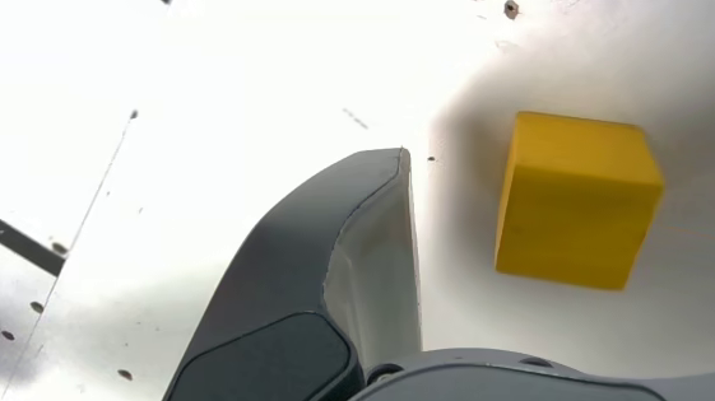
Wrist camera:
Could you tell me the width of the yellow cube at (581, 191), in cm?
4.1 cm

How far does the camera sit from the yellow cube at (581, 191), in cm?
13.7 cm

